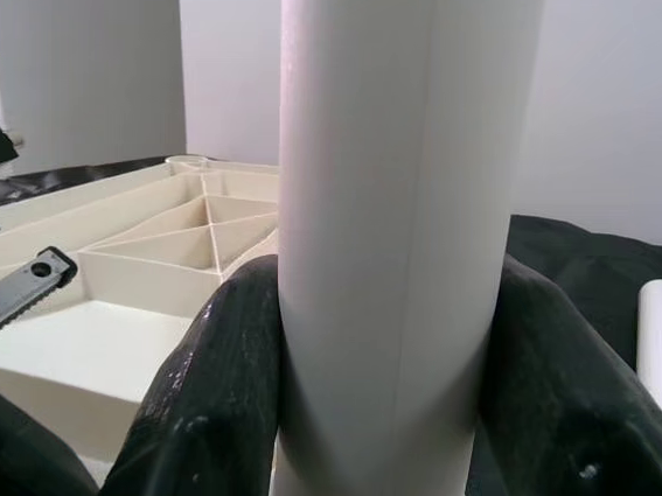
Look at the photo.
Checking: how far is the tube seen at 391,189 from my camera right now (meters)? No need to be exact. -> Its depth is about 0.06 m.
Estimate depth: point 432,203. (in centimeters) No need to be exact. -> It's about 6 cm away.
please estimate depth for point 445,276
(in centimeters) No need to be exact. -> Its depth is about 6 cm.
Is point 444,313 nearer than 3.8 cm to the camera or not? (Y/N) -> N
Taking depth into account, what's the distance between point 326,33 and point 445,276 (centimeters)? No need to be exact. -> 4 cm
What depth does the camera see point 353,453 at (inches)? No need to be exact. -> Its depth is about 3 in.
